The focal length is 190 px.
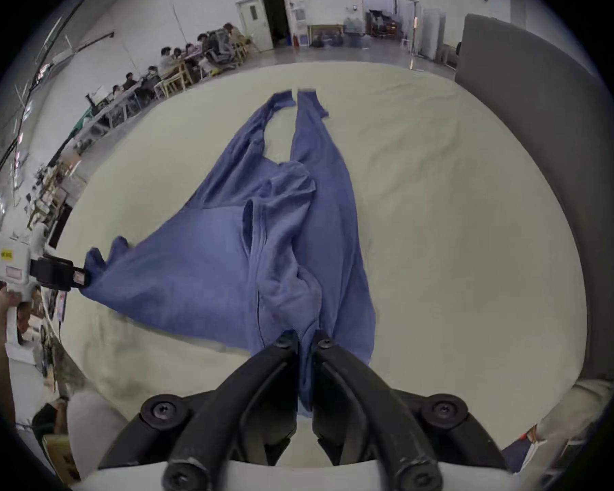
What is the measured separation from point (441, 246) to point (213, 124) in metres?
0.600

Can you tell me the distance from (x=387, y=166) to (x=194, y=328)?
0.376 meters

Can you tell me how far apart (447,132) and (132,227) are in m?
0.758

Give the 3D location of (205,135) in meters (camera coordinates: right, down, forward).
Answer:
(-0.266, -0.293, 0.412)

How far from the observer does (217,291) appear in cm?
21.5

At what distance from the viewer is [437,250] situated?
22.2 cm

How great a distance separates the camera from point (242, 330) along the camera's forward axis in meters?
0.196

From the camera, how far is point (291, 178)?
8.99 inches

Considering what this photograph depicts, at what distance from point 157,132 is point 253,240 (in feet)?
2.394

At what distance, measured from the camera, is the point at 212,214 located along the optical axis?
203 mm

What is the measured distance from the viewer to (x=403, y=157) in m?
0.303

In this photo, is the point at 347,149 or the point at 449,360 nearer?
the point at 449,360

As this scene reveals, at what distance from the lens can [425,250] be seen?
0.734ft

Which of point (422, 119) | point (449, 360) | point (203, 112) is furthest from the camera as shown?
point (203, 112)

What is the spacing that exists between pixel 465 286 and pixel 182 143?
68.6 cm

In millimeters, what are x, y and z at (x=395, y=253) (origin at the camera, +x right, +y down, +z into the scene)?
(111, 10, 226)

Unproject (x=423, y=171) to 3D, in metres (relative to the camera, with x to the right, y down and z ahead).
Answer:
(0.204, -0.129, 0.284)

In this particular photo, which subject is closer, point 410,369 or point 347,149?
point 410,369

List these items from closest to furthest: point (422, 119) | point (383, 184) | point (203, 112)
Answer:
point (383, 184) < point (422, 119) < point (203, 112)

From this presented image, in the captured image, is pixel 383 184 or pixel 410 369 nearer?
pixel 410 369

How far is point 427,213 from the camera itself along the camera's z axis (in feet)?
0.811

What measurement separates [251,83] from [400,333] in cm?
93.8

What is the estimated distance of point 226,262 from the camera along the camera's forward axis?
223mm
